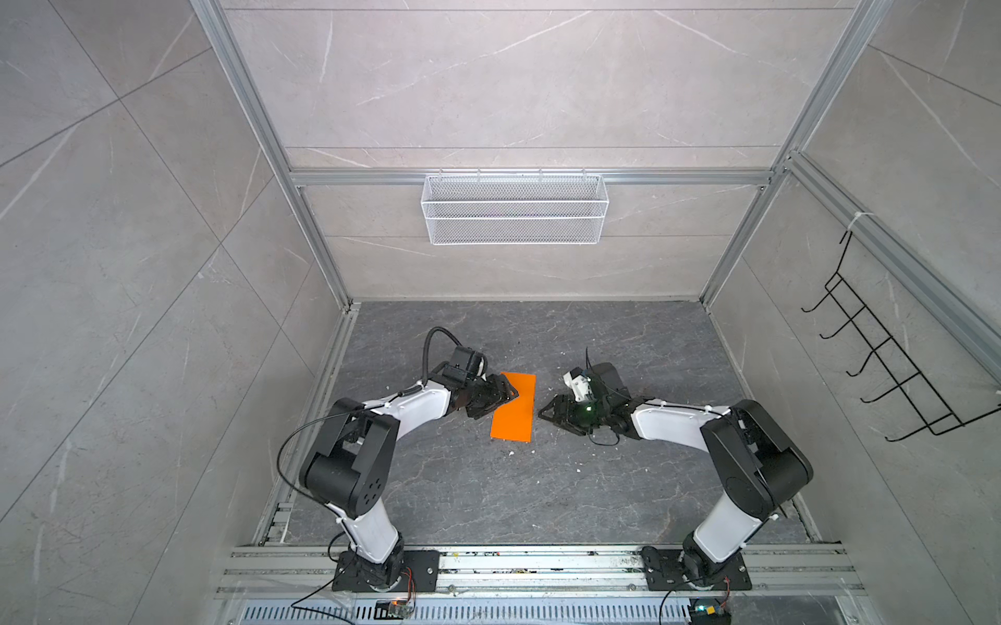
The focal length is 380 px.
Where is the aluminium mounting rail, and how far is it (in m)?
(269, 569), 0.763 m
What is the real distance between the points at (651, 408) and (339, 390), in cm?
79.5
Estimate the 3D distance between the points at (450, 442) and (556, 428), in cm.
26.4
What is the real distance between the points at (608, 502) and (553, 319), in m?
0.55
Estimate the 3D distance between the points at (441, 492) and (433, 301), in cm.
60.7
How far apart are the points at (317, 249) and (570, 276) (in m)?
0.75
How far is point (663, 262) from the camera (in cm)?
117.0
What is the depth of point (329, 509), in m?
0.51
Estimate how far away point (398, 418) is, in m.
0.52
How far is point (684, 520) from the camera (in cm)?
82.0
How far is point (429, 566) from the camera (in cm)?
74.9
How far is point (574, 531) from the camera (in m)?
0.80
